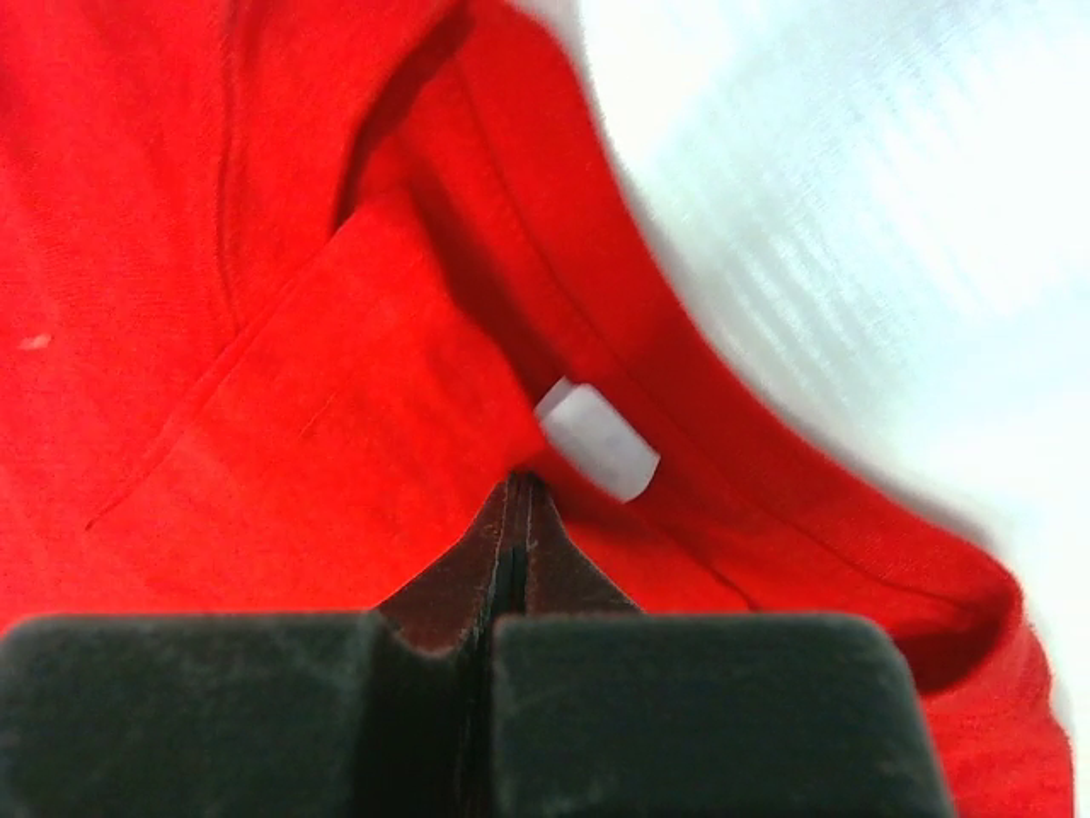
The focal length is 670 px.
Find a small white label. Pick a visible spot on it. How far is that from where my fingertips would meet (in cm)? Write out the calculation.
Where the fingertips would meet: pixel (522, 501), depth ≈ 14.9 cm
Small white label: pixel (595, 440), depth ≈ 13.1 cm
Ahead = object depth − fingertip depth = 13.1 − 14.9 = -1.8 cm
Right of the fingertips ≈ 1.5 cm
Down from the fingertips ≈ -1.4 cm
Total distance = √(ahead² + right² + down²) = √((-1.8)² + 1.5² + (-1.4)²) = 2.7 cm
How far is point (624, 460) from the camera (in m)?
0.133
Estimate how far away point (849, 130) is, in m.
0.098
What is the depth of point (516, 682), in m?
0.033
